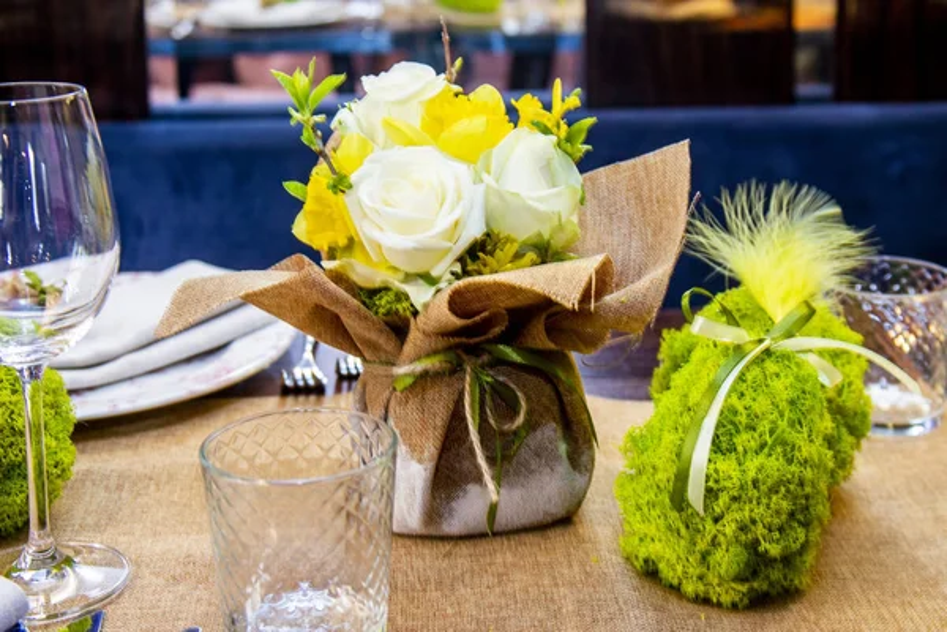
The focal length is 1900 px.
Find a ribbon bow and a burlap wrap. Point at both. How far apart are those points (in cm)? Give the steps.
Ribbon bow: at (731, 373), depth ≈ 100.7 cm
Burlap wrap: at (479, 318), depth ≈ 100.9 cm
Difference across the image ≈ 13.7 cm
Depth difference = 100.9 - 100.7 = 0.2 cm
Total distance = sqrt(difference across the image^2 + depth difference^2) = sqrt(13.7^2 + 0.2^2) = 13.7 cm
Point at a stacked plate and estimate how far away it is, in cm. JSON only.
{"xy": [166, 362], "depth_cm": 130.7}
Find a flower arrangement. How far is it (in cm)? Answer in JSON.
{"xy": [466, 283], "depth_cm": 98.3}
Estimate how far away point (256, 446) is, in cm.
95.5
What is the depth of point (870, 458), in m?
1.177
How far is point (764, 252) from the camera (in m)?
1.097
